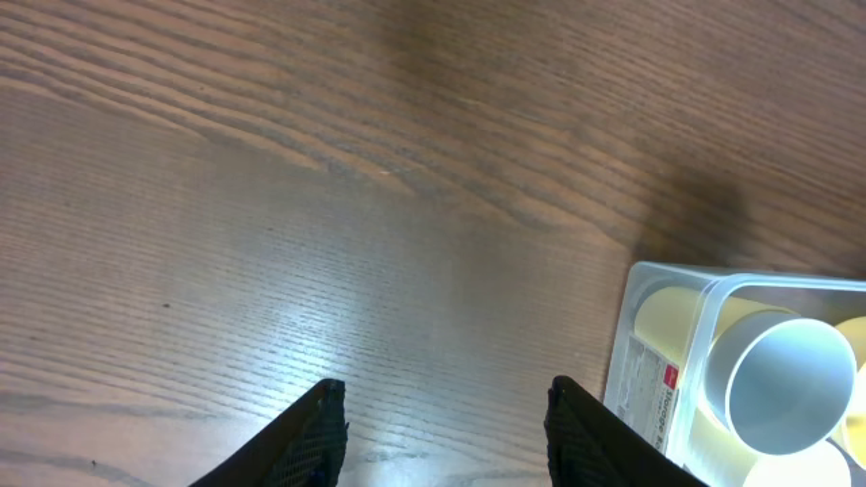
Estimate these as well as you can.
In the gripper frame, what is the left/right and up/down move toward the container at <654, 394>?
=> right by 5.2 in and down by 4.9 in
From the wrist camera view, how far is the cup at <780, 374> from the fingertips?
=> ~9.5 in
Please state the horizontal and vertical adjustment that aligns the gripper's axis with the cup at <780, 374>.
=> right by 7.5 in and down by 3.8 in
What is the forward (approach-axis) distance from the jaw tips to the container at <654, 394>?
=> ~5.0 in
